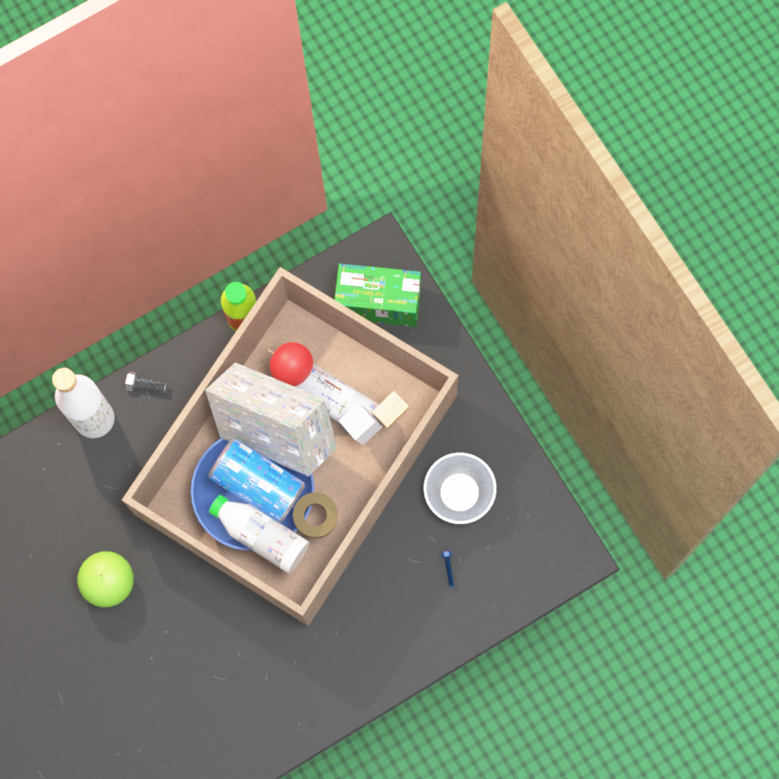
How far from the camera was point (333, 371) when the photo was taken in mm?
2668

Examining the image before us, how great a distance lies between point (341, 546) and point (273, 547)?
9.4cm

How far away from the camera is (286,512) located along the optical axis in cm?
249.6

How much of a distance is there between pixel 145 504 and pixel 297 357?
0.308 m

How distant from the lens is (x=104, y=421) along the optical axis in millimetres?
2609

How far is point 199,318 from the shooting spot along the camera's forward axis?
3374mm

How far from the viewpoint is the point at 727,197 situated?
341.1 centimetres

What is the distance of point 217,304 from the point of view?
133.08 inches

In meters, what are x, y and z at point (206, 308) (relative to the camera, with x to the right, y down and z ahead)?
(-0.341, -0.151, 3.378)

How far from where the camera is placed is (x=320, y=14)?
3520 mm

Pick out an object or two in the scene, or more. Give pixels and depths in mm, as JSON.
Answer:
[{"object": "bolt", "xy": [143, 383], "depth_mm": 2653}, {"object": "block", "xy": [390, 410], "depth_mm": 2576}]

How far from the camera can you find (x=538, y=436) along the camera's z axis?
3.306 m

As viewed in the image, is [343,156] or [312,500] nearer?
[312,500]

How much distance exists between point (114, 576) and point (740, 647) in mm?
1226

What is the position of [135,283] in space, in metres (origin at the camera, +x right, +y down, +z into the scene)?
(-0.451, -0.188, 3.215)

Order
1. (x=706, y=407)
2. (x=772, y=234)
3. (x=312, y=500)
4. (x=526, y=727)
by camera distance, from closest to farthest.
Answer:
1. (x=706, y=407)
2. (x=312, y=500)
3. (x=526, y=727)
4. (x=772, y=234)

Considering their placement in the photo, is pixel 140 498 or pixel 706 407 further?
pixel 140 498

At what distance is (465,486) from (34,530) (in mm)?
627
